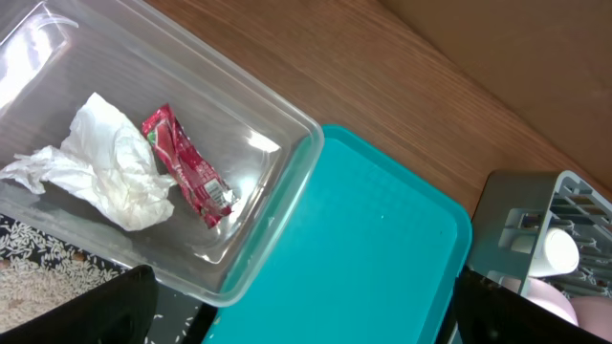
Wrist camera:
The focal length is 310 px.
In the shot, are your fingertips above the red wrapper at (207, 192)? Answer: No.
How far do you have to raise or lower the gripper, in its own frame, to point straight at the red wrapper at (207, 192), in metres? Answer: Down 0.087 metres.
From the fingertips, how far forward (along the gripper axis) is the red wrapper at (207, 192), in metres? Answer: 0.208 metres.
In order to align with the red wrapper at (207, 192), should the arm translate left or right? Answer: Left.
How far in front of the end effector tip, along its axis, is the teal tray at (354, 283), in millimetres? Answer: 232 millimetres.
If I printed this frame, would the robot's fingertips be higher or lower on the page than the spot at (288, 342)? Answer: Higher.
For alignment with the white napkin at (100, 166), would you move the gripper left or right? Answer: Left.
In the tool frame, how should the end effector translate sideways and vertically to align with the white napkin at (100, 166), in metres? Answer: Left 0.192 metres / down 0.048 metres.
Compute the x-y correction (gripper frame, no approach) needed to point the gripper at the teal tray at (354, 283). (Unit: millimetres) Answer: Right 61 millimetres / down 238 millimetres.
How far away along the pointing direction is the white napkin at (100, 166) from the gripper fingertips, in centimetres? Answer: 18.8 centimetres.
